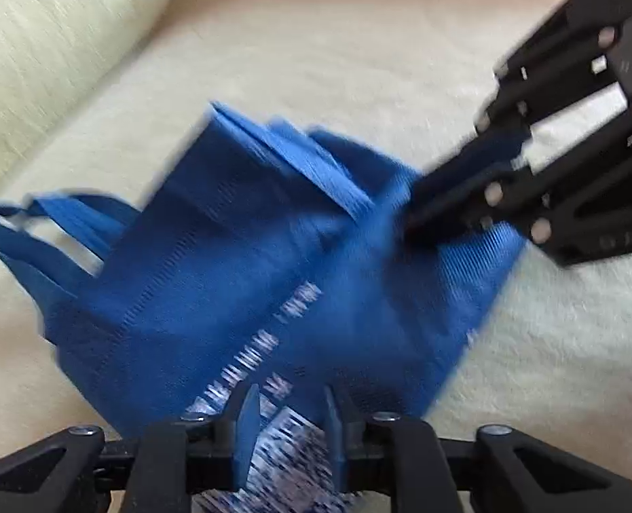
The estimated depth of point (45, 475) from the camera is 7.6 cm.
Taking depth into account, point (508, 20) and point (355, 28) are 12.9 cm apart.
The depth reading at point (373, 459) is 9.4 cm.
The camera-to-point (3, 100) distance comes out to 36.6 cm.
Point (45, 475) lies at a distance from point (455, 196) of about 14.3 cm.
